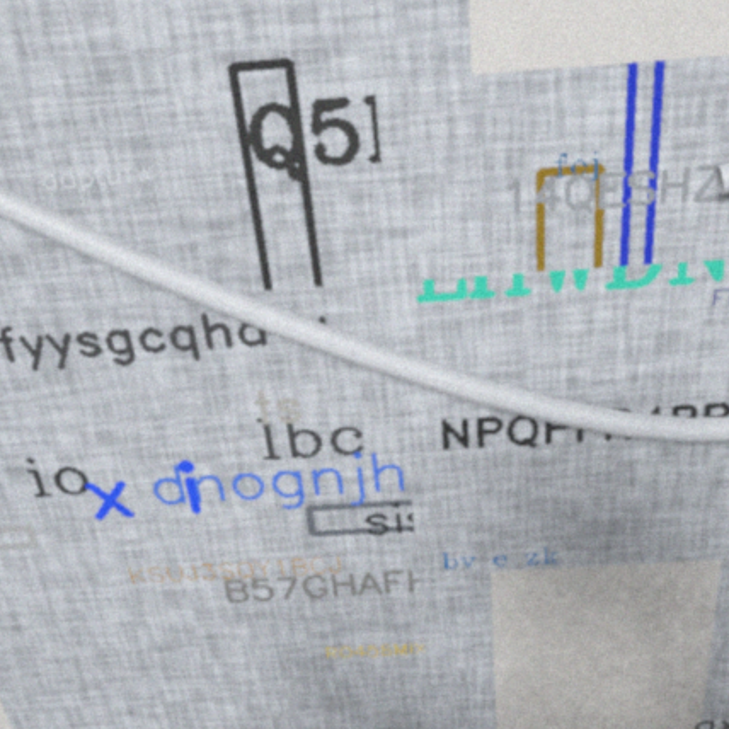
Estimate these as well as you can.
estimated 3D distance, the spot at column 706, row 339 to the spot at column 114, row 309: 158 millimetres
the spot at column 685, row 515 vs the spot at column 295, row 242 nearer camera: the spot at column 295, row 242
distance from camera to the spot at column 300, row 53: 220 millimetres
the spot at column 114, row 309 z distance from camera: 256 millimetres
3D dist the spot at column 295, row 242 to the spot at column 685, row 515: 143 millimetres
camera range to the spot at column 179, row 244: 246 millimetres
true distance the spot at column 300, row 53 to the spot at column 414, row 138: 33 millimetres
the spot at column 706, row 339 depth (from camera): 254 millimetres
